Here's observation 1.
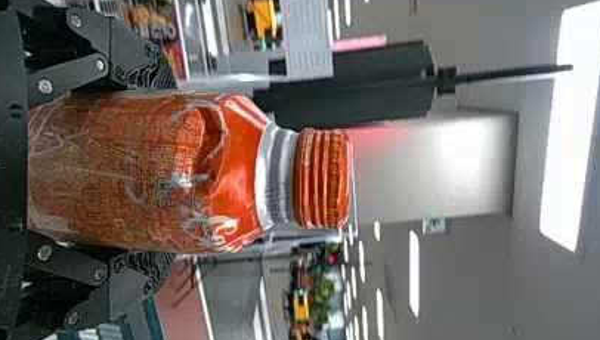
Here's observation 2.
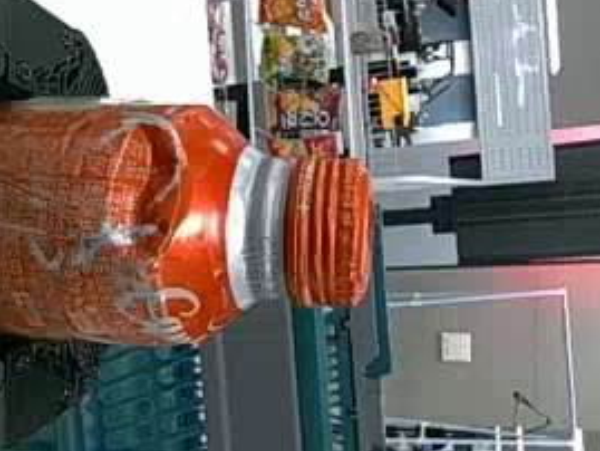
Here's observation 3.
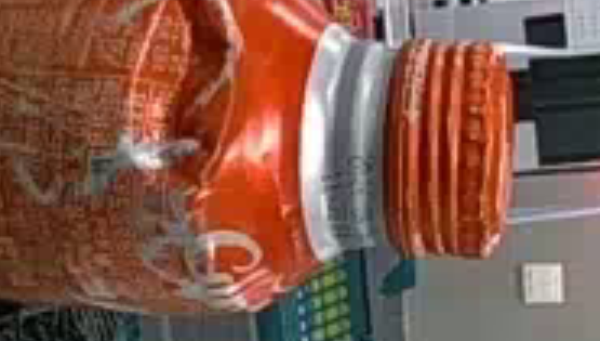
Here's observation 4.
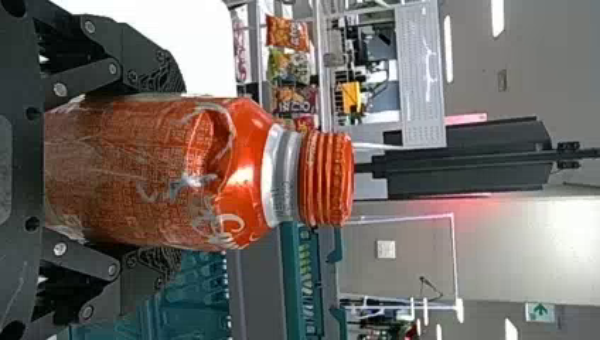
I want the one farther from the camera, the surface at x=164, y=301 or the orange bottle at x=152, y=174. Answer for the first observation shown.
surface at x=164, y=301
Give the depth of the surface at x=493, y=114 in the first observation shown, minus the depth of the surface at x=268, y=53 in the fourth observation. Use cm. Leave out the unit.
70
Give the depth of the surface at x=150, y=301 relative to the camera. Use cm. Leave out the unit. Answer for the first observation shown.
47
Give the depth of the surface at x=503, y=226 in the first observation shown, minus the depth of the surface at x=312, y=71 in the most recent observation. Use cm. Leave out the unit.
77
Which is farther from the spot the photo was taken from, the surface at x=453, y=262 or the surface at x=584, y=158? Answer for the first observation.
surface at x=453, y=262
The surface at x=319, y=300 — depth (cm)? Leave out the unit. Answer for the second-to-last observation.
58
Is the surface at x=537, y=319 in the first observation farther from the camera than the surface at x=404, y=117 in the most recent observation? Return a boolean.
True
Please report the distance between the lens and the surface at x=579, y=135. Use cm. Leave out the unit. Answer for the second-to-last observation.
149
